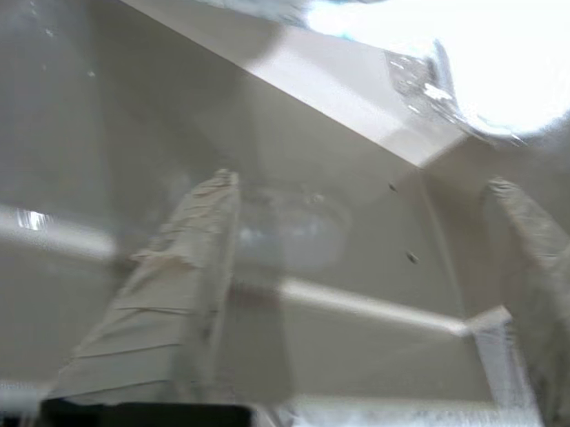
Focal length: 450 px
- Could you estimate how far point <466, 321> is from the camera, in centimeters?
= 32.4
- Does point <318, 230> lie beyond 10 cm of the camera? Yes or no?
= Yes.
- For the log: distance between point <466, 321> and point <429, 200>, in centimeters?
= 10.7
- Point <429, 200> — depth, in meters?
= 0.374
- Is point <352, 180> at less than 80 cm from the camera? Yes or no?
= Yes.
